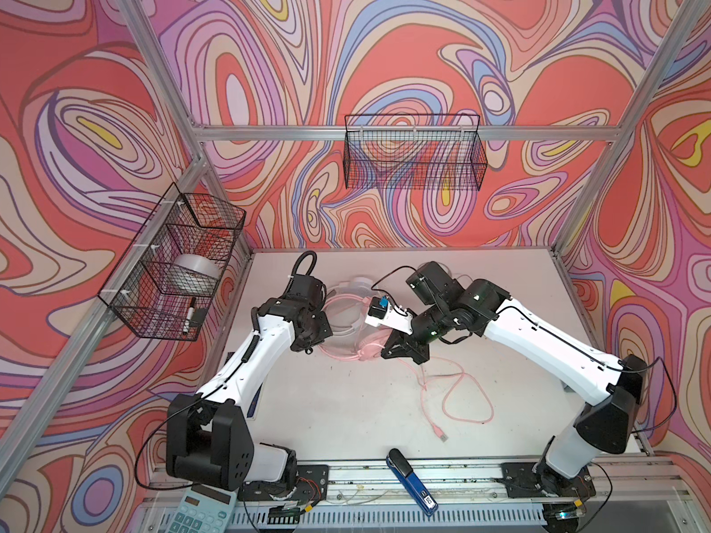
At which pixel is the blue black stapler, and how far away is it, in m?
(422, 495), 0.694 m
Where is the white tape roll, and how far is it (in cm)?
(187, 272), 70.9 cm
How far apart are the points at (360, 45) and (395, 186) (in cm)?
40.6
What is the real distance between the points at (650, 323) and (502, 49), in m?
0.787
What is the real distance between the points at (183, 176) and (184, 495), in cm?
77.9
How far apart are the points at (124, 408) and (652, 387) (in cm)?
124.3
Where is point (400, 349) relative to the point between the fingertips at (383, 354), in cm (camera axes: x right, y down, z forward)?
3.6, -1.4, -1.1
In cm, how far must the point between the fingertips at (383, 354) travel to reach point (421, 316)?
13.7
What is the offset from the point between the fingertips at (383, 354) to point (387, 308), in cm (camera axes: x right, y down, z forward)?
0.9, -10.6, -8.8
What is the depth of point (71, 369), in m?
0.549
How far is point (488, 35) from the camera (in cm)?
78.8
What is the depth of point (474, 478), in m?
0.761
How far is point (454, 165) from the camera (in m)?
1.047
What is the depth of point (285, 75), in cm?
84.1
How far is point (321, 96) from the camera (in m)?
0.881
